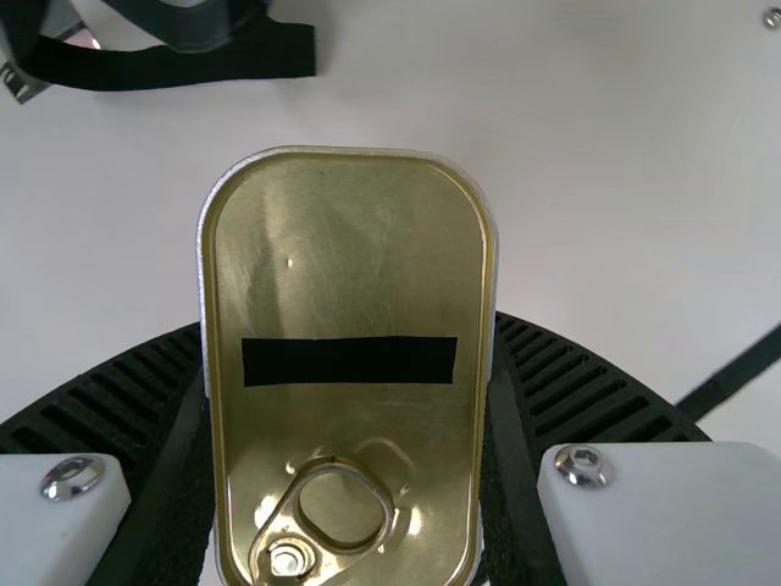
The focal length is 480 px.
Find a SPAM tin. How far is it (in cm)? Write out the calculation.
Location: (349, 269)
Edges: (204, 366), (491, 366)
Span in pixels = 491 - 204 = 287 px
Actual span: about 5.4 cm
Depth = focal length * actual span / span in pixels = 480 * 5.4 / 287 = 9.0 cm
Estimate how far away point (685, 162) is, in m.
0.30
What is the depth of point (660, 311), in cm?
30.4
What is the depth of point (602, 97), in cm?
30.2
